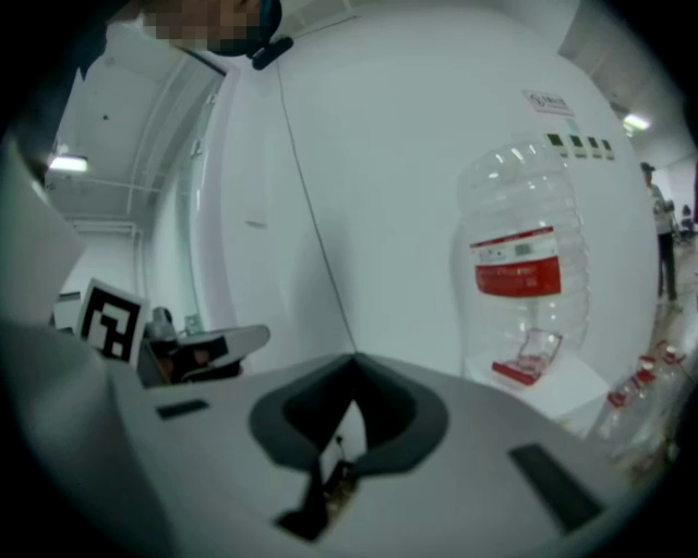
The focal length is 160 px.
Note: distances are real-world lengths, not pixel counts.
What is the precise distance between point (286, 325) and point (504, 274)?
68.8cm

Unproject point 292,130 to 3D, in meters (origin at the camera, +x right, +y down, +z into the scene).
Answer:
(-0.246, -0.620, 0.540)

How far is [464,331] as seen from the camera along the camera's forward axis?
15.95 inches

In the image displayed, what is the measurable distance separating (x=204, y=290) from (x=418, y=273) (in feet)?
2.02

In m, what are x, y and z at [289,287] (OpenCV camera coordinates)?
(-0.232, 0.040, 0.600)

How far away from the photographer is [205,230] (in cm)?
39.4

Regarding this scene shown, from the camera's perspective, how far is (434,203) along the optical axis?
0.40 metres

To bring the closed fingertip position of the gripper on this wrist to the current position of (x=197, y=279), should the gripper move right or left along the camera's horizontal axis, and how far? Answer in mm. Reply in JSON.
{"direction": "left", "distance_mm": 432}

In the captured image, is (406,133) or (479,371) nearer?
(479,371)

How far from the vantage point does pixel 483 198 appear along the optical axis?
22.3 cm

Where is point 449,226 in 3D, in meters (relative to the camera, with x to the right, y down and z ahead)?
(0.267, -0.136, 0.396)

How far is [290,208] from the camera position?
0.57m

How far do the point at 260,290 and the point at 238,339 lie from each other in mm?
456

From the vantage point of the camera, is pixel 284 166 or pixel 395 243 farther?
pixel 284 166

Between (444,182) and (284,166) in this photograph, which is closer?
(444,182)

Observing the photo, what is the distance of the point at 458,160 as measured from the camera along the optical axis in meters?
0.36

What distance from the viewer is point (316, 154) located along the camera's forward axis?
51.0 cm

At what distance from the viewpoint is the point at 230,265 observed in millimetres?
468

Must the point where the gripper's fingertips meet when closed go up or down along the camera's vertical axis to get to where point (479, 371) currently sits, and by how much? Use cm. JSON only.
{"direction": "down", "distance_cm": 18.1}

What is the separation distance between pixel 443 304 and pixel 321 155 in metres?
0.63

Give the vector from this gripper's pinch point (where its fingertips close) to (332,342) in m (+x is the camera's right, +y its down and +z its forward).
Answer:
(-0.061, 0.184, 0.457)

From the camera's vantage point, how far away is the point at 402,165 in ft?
1.37

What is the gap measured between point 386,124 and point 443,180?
266 millimetres

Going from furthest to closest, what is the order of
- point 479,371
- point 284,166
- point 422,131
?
point 284,166 → point 422,131 → point 479,371

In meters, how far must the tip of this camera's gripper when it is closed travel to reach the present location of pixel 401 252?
0.40

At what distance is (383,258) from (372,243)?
2.19 inches

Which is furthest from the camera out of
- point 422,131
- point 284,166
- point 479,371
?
point 284,166
